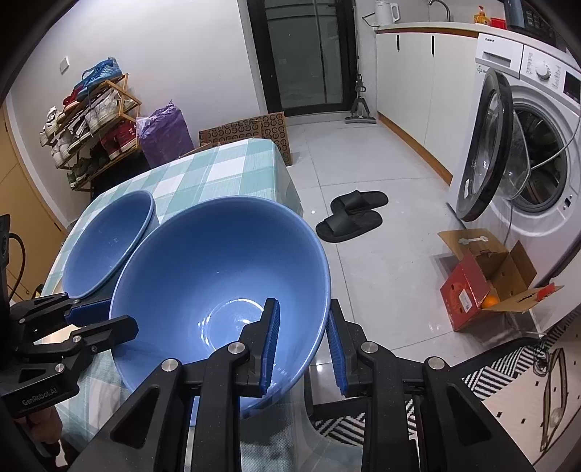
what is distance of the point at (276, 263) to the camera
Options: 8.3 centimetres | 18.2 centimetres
18.2 centimetres
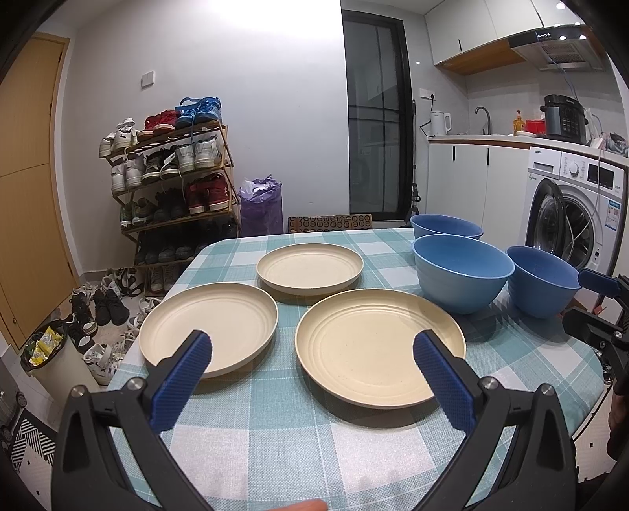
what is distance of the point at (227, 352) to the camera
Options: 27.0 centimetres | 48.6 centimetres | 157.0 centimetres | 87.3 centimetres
27.0 centimetres
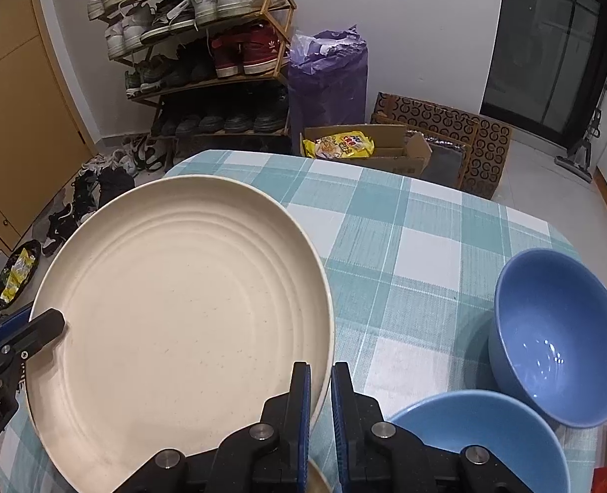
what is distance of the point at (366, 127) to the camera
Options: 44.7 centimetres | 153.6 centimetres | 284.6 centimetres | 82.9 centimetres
82.9 centimetres
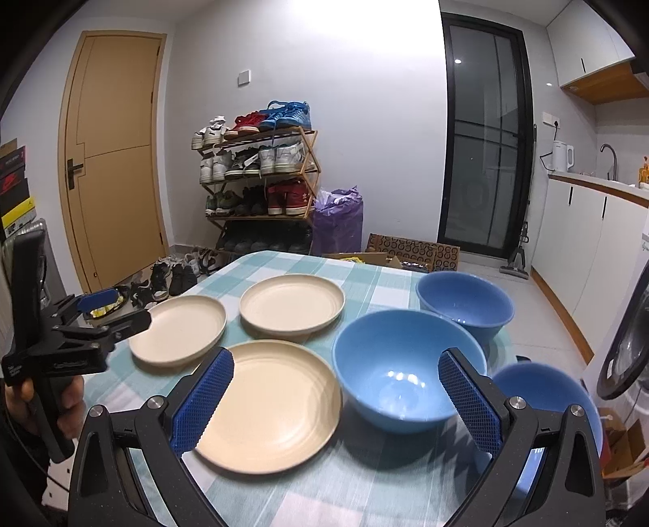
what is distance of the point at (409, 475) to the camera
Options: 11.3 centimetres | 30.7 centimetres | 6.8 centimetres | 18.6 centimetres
18.6 centimetres
